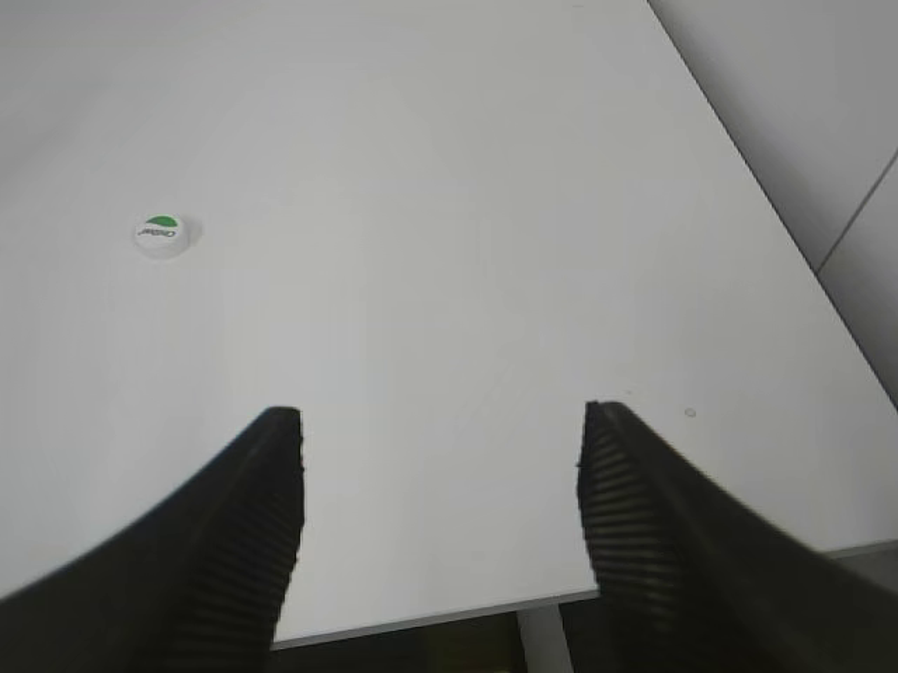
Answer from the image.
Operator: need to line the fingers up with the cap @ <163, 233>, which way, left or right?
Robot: From what I can see, left.
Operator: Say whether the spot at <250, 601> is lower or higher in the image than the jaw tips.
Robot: The spot at <250, 601> is lower in the image.
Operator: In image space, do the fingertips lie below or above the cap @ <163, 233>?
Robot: The fingertips appear below the cap @ <163, 233> in the image.
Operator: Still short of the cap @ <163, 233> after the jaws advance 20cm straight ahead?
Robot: Yes
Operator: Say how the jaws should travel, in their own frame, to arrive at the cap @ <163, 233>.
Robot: It's 18.0cm left, 7.0cm down and 34.3cm forward in the gripper's frame.
